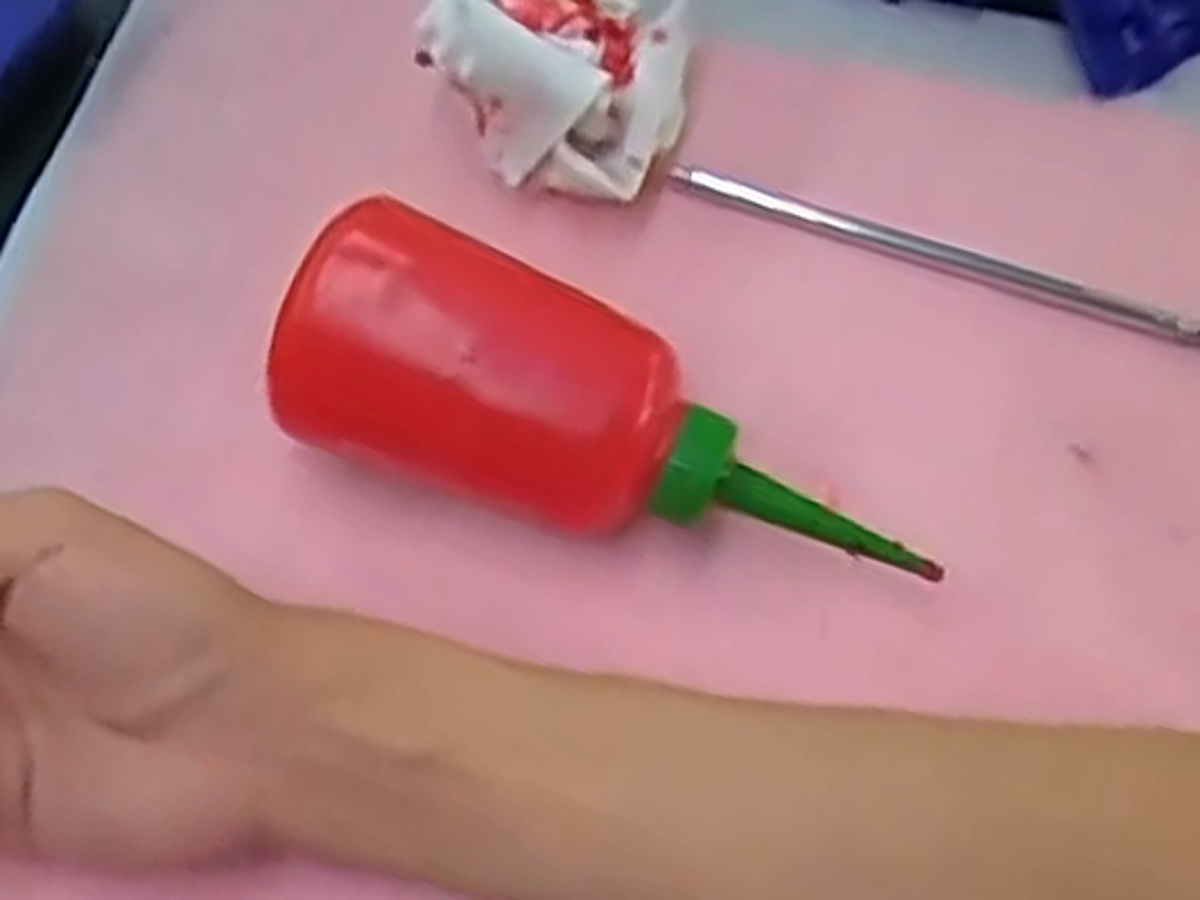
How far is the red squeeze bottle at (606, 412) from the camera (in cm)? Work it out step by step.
Edges: (294, 270), (936, 579)
Real span ≈ 18.3 cm
Span in the image = √((936 − 294)² + (579 − 270)²) = 712 px
Focal length ≈ 1530 px
Distance from the camera = focal length × real span / span in the image = 1530 × 18.3 / 712 = 39.3 cm
